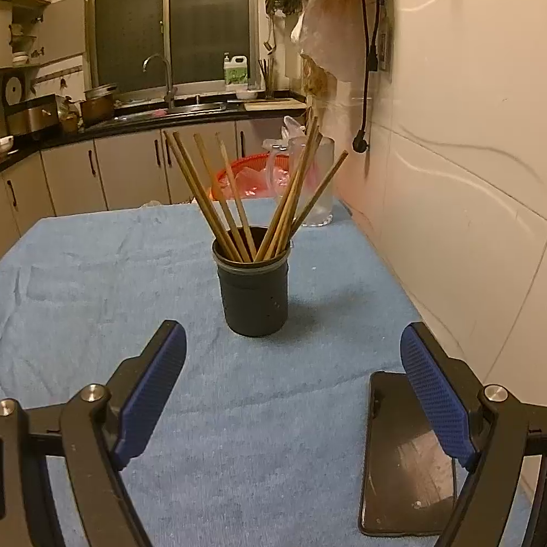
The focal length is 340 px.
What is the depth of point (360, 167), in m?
0.877
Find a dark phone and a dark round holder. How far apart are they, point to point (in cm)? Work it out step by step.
Dark phone: pixel (400, 466), depth ≈ 21.1 cm
Dark round holder: pixel (255, 291), depth ≈ 33.2 cm
Offset in the image plane ≈ 17.7 cm
Depth offset = 33.2 - 21.1 = 12.1 cm
Distance = √(offset in the image plane² + depth offset²) = √(17.7² + 12.1²) = 21.4 cm
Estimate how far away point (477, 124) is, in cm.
38.3
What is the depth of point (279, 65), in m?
1.838
